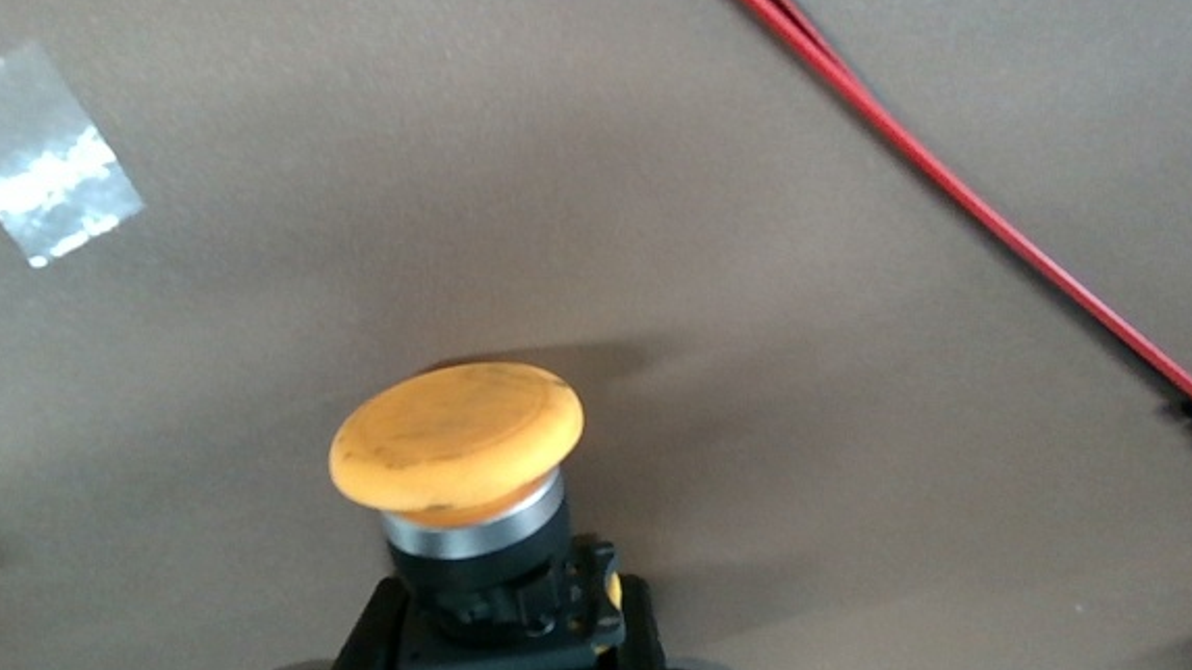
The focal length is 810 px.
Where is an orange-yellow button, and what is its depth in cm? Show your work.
Location: (458, 440)
Edges: (332, 465), (580, 424)
Span in pixels = sqrt((580 - 332)^2 + (465 - 424)^2) = 251 px
Physical span ≈ 3.6 cm
Distance = focal length * physical span / span in pixels = 810 * 3.6 / 251 = 11.6 cm
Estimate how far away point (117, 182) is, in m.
0.132
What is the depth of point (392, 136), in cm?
12.9
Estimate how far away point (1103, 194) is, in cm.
13.0
